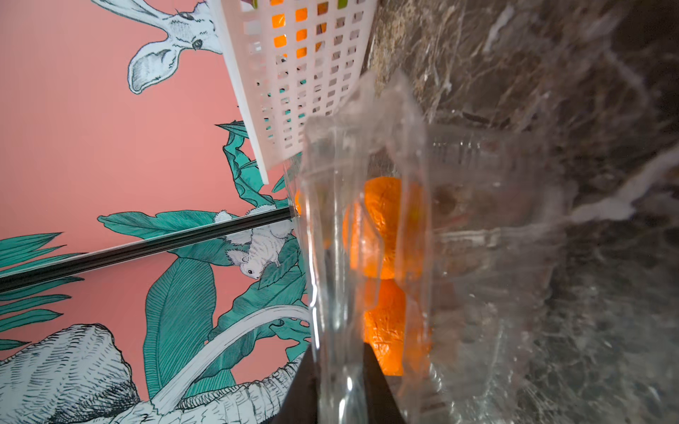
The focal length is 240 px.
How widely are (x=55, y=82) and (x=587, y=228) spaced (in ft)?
1.989

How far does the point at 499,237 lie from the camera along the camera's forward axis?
11.7 cm

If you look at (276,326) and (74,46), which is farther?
(276,326)

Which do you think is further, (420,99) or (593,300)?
(420,99)

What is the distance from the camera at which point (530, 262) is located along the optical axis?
0.342ft

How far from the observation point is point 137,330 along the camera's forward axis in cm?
65.8

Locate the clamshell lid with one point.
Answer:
(367, 146)

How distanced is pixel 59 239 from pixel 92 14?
604mm

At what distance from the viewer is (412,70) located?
0.150 m

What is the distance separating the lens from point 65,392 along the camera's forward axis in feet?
1.929

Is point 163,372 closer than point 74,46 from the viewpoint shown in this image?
No

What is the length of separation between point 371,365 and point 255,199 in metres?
0.714

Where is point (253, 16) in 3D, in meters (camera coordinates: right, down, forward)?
(-0.041, -0.093, 0.118)

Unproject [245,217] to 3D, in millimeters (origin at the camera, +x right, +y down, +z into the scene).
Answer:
(-303, -1, 800)

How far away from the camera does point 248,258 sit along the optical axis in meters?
0.772

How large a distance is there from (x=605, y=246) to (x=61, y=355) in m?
1.024

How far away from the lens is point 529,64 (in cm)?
8.8

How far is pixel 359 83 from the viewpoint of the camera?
0.203 metres
